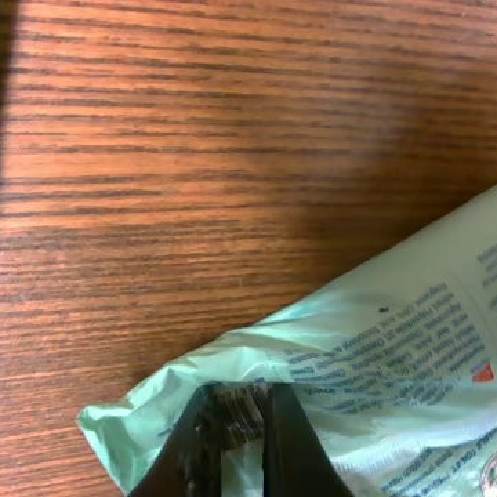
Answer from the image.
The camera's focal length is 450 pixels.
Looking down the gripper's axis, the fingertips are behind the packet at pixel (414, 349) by 0.6 cm.
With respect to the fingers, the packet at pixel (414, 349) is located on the right.
